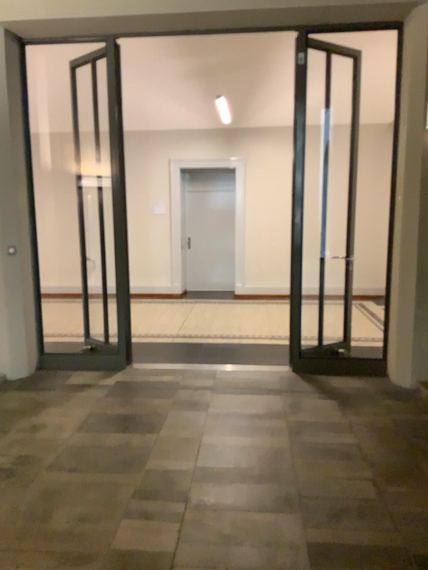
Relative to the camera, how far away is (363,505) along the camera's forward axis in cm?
246

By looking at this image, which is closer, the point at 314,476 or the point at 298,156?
the point at 314,476

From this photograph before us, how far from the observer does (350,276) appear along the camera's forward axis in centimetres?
482

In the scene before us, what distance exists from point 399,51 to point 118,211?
2.82 m

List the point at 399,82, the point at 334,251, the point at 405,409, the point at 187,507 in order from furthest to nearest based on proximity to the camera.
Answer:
the point at 334,251 → the point at 399,82 → the point at 405,409 → the point at 187,507

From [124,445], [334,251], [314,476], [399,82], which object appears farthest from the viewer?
[334,251]

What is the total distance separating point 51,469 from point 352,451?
1.88 m

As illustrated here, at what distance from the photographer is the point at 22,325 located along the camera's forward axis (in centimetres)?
438

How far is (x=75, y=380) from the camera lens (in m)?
4.32

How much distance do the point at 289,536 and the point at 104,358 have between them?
9.71ft

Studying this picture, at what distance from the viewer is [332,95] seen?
4582mm

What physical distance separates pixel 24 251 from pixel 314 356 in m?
2.96

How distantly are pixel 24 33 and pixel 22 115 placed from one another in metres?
0.66

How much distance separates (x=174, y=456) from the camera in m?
2.97

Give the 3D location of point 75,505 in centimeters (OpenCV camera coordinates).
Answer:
(-73, 120, 248)

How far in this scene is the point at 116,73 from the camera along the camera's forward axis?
4309 mm

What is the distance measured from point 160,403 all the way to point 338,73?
350 cm

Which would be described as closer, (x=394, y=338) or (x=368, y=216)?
(x=394, y=338)

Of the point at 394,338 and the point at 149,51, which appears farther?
the point at 149,51

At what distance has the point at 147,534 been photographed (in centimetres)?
225

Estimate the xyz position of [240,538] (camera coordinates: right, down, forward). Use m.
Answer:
(0.13, 1.23, 2.22)

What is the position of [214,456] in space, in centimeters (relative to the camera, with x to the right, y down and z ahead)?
(1, 113, 297)

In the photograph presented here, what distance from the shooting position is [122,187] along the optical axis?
176 inches
